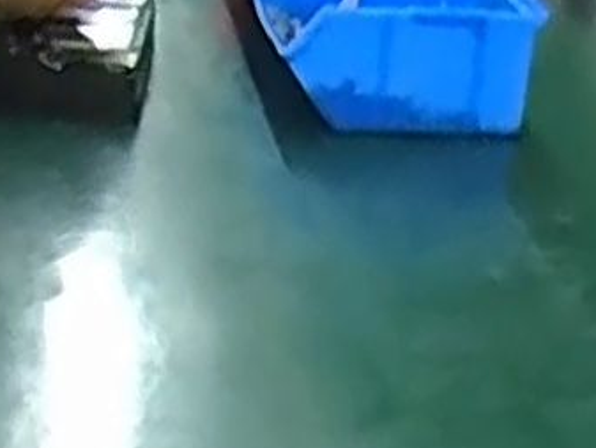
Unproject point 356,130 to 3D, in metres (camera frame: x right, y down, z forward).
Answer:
(0.029, -0.046, 0.692)

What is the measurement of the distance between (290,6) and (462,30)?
0.114 meters

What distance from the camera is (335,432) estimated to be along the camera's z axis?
447mm

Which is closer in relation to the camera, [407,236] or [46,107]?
[407,236]

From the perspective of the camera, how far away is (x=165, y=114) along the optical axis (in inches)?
28.10

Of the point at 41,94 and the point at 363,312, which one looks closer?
the point at 363,312

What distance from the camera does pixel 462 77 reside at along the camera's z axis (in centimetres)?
69.4

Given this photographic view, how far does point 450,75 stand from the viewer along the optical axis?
0.693m

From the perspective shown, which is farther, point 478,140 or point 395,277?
point 478,140

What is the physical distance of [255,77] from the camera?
0.748 meters

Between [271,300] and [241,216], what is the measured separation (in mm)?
82

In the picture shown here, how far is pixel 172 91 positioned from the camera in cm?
73.7

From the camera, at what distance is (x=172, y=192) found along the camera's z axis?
0.618 m

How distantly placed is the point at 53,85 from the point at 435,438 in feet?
1.006

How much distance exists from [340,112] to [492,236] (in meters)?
0.135

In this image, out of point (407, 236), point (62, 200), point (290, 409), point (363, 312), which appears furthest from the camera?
point (62, 200)

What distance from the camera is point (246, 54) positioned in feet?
2.542

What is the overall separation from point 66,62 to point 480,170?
0.202m

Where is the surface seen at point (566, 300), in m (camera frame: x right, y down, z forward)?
(0.104, 0.029, 0.540)

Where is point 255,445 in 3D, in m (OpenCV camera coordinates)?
(-0.013, 0.068, 0.437)

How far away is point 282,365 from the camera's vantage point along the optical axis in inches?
18.92

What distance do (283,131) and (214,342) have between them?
0.227 m

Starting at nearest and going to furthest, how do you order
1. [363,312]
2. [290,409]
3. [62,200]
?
1. [290,409]
2. [363,312]
3. [62,200]
